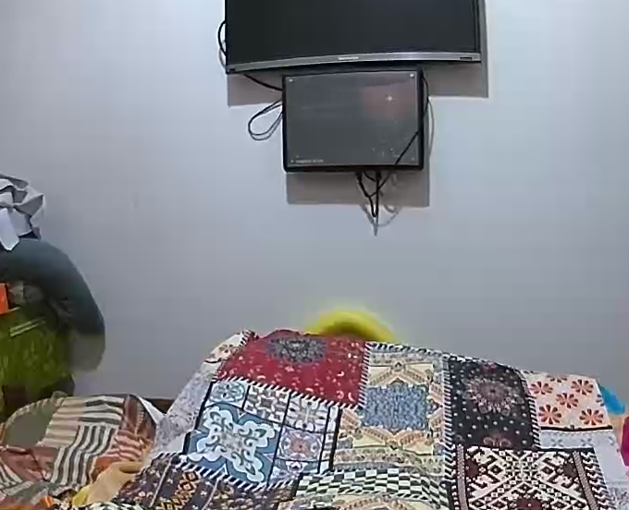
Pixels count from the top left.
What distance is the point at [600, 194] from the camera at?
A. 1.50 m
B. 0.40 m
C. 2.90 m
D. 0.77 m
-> A
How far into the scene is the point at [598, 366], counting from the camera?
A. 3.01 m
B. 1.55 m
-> B
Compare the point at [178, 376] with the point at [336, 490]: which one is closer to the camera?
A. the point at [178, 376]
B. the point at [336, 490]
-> B
